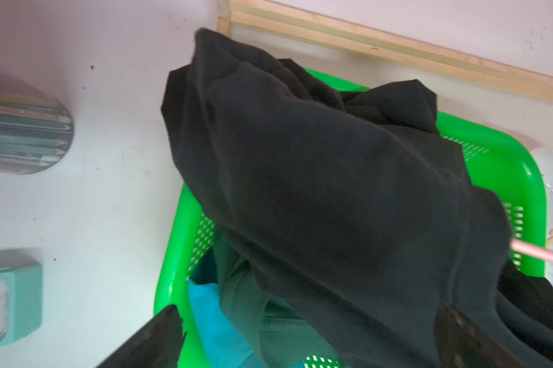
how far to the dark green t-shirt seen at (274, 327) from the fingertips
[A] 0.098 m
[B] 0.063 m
[A]
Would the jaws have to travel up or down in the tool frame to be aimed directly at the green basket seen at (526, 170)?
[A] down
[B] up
[A]
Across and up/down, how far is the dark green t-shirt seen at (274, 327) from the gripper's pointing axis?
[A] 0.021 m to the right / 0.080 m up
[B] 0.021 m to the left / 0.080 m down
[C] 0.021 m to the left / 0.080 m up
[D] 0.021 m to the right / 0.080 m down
[B]
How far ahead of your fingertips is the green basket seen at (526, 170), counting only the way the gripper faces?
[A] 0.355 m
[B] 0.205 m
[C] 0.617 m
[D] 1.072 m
[B]
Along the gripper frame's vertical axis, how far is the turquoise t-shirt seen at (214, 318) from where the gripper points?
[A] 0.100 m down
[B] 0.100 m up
[A]
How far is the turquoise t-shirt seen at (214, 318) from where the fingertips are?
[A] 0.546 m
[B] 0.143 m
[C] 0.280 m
[B]
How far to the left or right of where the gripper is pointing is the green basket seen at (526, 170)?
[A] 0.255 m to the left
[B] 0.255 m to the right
[B]
